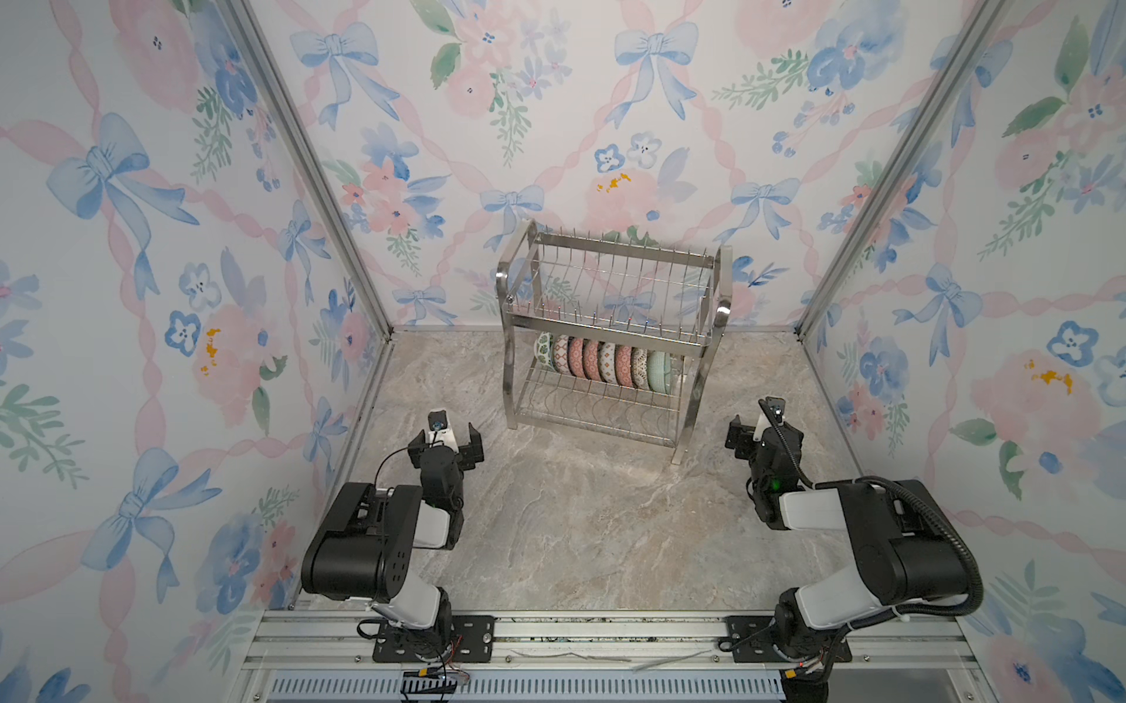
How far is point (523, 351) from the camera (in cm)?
118.0
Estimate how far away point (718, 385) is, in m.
1.124
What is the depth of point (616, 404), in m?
1.042
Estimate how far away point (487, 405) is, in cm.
107.0
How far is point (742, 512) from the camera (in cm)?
90.2
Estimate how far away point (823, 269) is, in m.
1.123
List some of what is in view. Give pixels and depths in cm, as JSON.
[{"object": "blue triangle pattern bowl", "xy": [562, 359], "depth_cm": 102.5}, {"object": "black floral bowl", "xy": [623, 359], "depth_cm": 100.1}, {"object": "maroon patterned white bowl", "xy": [640, 355], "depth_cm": 100.7}, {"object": "black floral bowl", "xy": [575, 350], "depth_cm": 101.9}, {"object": "green leaf pattern bowl", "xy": [543, 348], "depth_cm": 102.5}]
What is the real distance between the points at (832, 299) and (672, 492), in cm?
68.4
